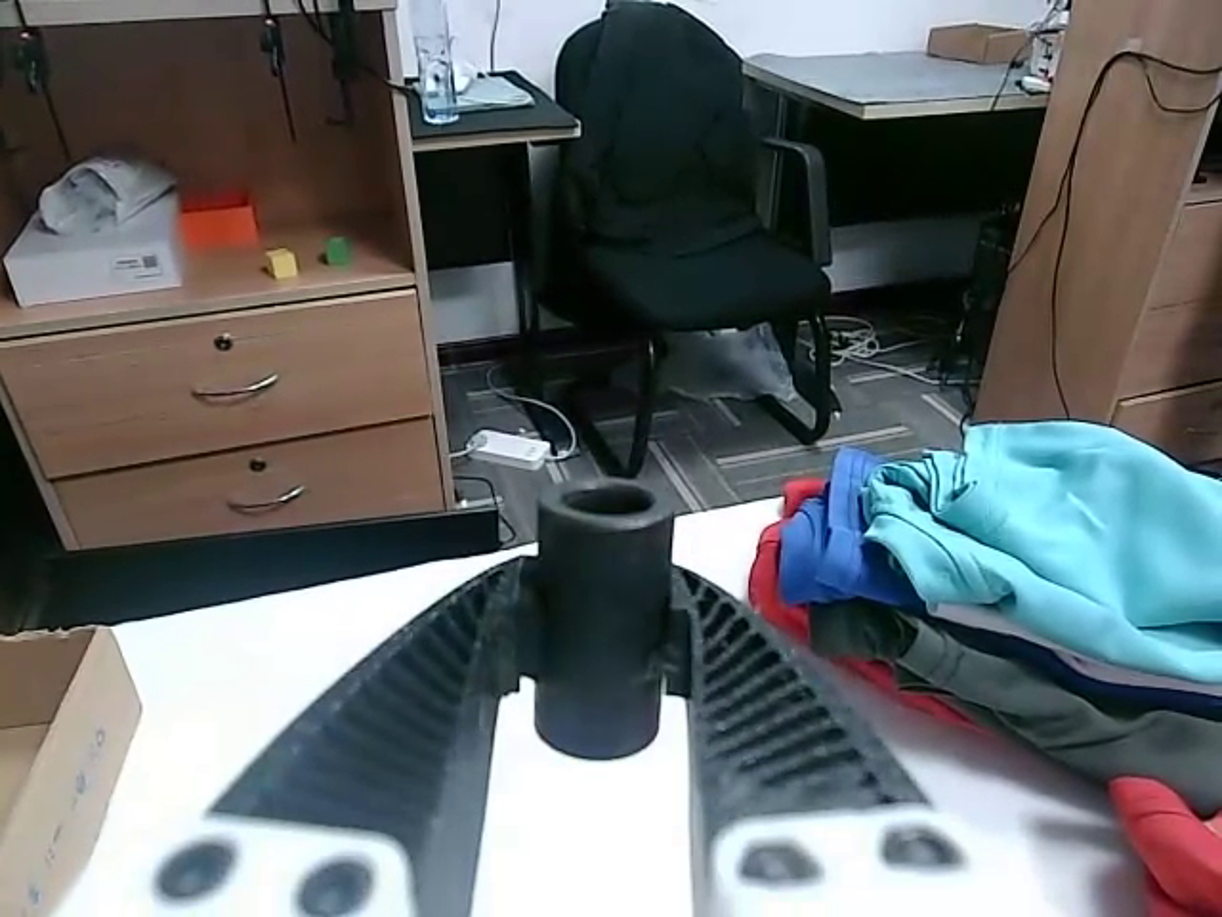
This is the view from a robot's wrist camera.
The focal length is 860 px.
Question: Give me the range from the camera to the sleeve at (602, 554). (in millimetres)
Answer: It's 117 mm away.

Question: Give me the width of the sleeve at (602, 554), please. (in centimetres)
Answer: I'd put it at 1.9 cm.

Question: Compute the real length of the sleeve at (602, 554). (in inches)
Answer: Around 1.7 in long.

